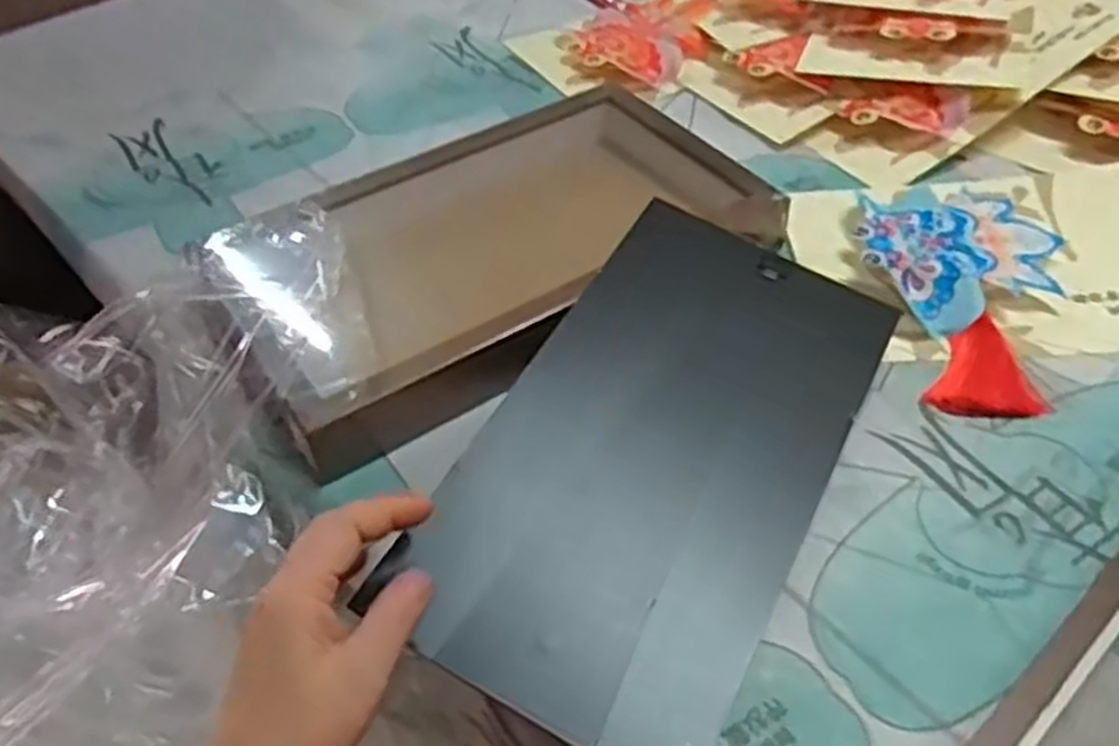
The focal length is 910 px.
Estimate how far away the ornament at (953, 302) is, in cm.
58.3
